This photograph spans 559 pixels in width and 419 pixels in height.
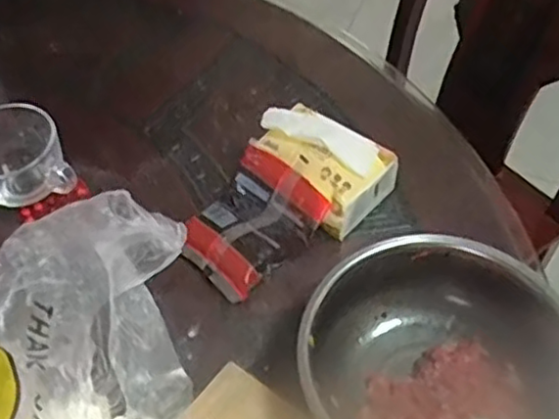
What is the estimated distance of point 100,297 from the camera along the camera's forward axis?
0.602m

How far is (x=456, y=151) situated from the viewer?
0.755 meters

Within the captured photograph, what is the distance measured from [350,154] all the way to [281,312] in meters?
0.178

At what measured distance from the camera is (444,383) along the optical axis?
578 millimetres

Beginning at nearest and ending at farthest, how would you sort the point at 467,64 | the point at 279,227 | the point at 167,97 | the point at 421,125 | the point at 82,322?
the point at 82,322
the point at 279,227
the point at 421,125
the point at 167,97
the point at 467,64

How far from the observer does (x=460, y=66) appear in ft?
3.804

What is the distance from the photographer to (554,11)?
969 mm

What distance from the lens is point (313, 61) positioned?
2.885 feet

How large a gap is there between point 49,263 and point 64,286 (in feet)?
0.078

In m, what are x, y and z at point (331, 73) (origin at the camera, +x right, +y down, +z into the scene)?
(0.066, -0.174, 0.860)

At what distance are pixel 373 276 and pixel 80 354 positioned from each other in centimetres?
27.4

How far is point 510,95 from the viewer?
44.24 inches

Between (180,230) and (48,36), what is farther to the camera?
(48,36)

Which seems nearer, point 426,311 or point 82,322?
point 82,322

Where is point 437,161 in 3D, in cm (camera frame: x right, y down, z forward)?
(17.3, -5.3, 74.3)

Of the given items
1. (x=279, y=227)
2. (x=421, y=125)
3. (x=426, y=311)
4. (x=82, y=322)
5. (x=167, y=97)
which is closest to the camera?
(x=82, y=322)

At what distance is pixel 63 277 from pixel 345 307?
0.260 meters

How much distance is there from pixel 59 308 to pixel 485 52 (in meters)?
0.825

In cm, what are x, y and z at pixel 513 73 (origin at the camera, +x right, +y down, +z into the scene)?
(37.6, -21.8, 109.2)

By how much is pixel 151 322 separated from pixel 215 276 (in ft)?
0.280

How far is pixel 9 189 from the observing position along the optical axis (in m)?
0.727

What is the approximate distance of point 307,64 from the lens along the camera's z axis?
877 millimetres

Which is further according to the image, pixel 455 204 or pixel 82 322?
pixel 455 204
